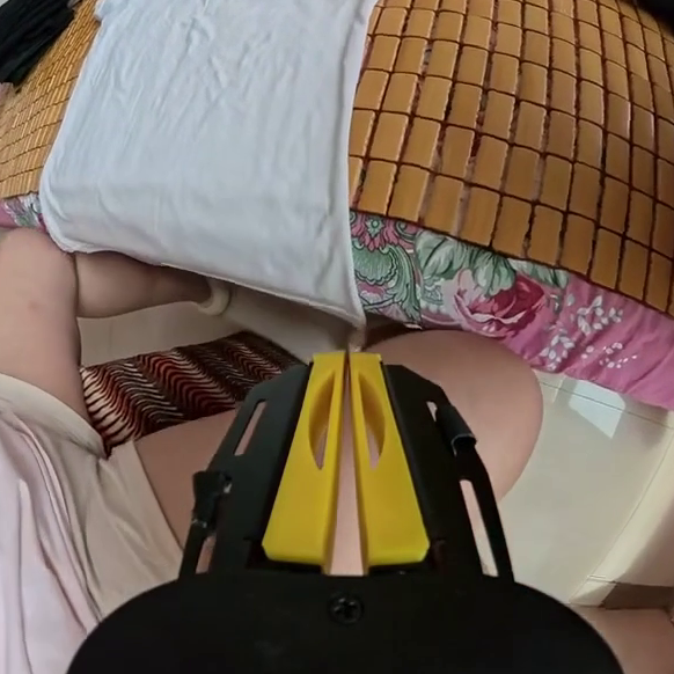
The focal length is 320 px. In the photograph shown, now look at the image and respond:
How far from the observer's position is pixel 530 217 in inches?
6.89

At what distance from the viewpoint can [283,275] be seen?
0.249m

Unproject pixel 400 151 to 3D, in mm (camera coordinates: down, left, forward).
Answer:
(-123, -41, 193)

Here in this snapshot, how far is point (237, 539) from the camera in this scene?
2.24 inches

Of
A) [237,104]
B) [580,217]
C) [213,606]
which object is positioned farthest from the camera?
[237,104]

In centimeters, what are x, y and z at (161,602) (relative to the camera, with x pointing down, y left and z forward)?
(4.5, 3.1, 4.0)

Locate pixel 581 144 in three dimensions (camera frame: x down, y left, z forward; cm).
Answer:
(-13.1, -16.1, 15.6)

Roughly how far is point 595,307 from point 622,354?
0.045m

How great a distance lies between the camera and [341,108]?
19.9cm

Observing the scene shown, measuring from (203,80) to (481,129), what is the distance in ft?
0.795

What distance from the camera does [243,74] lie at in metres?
0.217

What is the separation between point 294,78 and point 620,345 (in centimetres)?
30.8

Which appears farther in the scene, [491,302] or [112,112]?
[112,112]

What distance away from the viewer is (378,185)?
19.9 cm

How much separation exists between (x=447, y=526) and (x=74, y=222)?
1.589ft

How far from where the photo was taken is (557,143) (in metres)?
0.161

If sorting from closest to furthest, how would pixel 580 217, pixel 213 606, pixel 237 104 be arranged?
pixel 213 606
pixel 580 217
pixel 237 104

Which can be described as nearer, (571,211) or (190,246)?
(571,211)

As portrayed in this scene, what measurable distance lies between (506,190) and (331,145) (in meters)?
0.121

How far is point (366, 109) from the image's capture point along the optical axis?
19.6cm

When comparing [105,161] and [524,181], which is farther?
[105,161]

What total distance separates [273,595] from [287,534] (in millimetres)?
16

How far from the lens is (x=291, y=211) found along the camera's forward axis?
222 mm
